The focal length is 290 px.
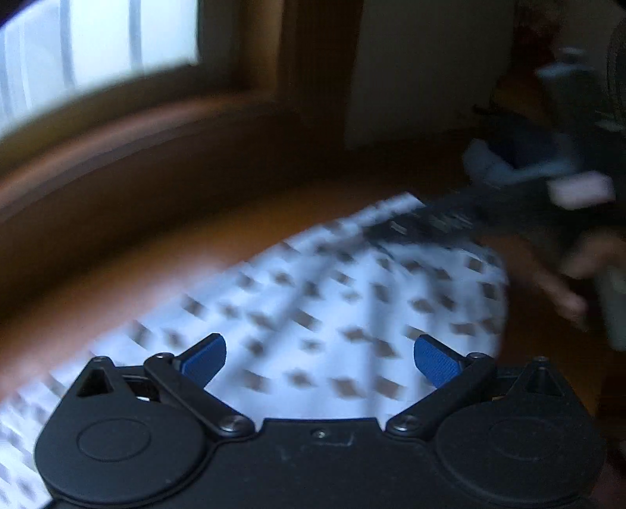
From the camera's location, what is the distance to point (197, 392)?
0.219 feet

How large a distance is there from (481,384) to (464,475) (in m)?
0.04

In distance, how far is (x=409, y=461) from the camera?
0.144ft

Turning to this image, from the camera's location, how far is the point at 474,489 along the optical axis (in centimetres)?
3.3

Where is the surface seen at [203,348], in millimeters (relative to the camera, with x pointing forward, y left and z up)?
(108, 47, -34)

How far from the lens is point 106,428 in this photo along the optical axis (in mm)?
43

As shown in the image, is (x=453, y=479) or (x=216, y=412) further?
(x=216, y=412)

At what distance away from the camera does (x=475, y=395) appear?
0.222ft

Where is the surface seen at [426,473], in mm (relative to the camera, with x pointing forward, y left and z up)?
(40, -19, -38)

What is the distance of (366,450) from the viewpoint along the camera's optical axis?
4.8 centimetres

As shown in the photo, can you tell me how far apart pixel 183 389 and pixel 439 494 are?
6.5 centimetres

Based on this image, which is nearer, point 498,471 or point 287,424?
point 498,471

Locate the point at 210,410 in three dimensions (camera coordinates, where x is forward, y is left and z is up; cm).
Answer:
(6.0, 2.6, -3.5)

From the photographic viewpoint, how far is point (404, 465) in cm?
4.3

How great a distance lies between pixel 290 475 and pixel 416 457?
2.4 cm

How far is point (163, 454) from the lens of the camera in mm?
41

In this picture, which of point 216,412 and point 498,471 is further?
point 216,412

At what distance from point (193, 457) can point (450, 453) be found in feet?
0.16

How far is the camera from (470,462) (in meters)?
0.04

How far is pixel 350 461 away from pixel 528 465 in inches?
1.42
